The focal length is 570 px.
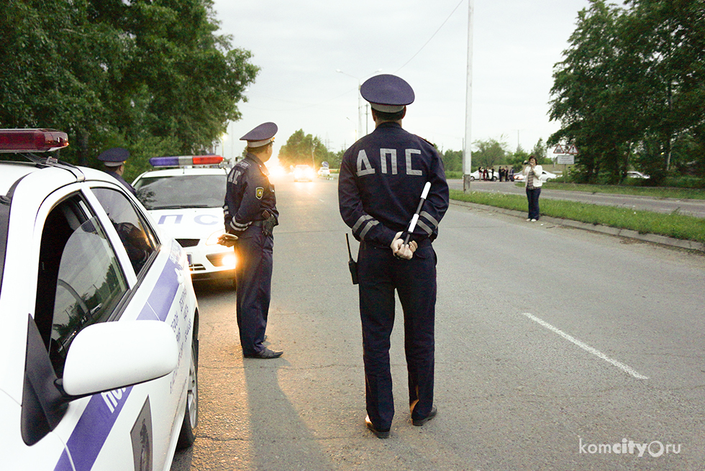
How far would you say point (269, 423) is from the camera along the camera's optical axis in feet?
12.1

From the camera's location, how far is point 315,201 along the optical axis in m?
23.3

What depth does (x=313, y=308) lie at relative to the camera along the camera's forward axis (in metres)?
6.59

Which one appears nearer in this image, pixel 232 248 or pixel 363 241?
pixel 363 241

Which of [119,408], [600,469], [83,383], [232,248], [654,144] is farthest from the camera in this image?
[654,144]

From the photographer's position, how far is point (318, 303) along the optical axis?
6.82 metres

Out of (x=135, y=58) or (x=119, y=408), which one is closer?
(x=119, y=408)

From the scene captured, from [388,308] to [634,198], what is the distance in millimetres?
25312

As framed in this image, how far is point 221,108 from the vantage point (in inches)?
1341

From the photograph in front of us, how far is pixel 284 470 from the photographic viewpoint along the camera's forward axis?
310 centimetres

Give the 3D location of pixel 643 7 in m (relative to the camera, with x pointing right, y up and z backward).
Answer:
(18.32, 14.36, -36.00)

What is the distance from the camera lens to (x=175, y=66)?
74.7ft

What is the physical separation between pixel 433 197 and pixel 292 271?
5.62 metres

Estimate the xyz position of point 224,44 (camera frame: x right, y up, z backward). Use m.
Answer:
(-10.11, 15.14, -45.25)

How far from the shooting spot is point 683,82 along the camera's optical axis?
33.8 m

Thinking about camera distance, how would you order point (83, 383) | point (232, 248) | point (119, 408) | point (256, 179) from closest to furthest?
point (83, 383), point (119, 408), point (256, 179), point (232, 248)

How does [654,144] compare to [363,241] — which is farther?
[654,144]

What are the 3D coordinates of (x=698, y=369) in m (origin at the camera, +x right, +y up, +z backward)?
(2.67, -1.04, -4.42)

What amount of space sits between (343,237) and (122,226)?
946 centimetres

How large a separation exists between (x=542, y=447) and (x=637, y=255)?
7.39 metres

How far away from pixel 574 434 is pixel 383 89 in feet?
7.77

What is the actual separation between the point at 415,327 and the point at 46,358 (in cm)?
230

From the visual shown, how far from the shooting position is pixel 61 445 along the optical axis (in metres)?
1.40
